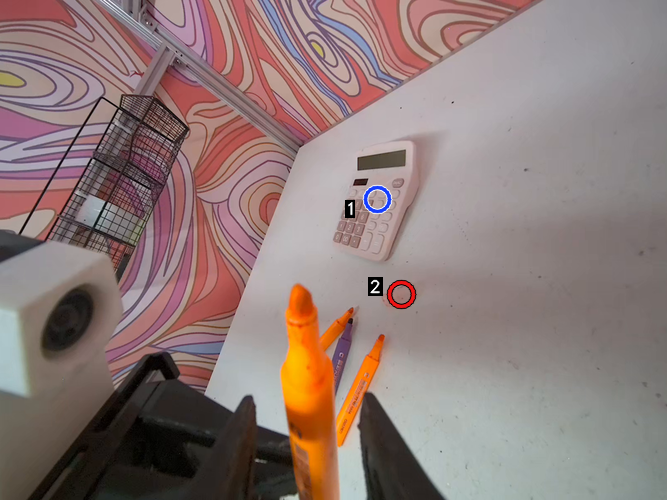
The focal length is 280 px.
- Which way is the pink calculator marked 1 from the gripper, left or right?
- Right
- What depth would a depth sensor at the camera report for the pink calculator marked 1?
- Approx. 37.8 cm
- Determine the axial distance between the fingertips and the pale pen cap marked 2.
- Approx. 18.7 cm
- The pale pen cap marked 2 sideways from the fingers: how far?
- 11.0 cm right
